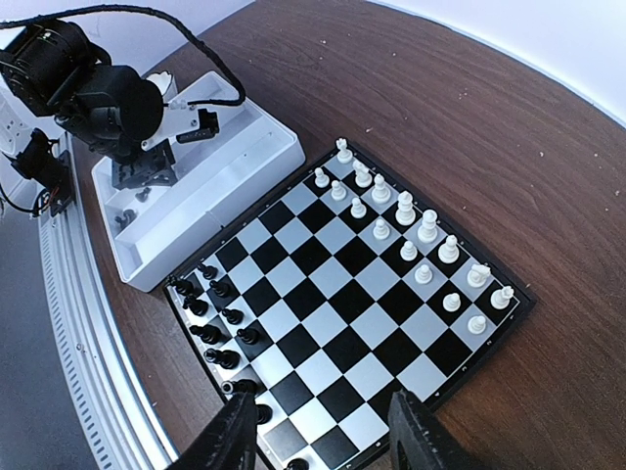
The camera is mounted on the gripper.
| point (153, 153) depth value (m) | 0.349 |
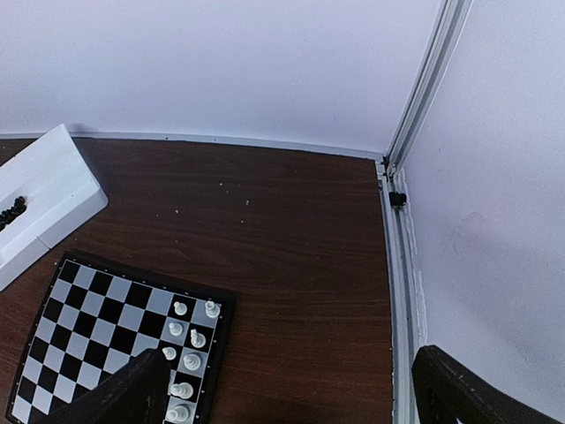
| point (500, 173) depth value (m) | 0.259 |
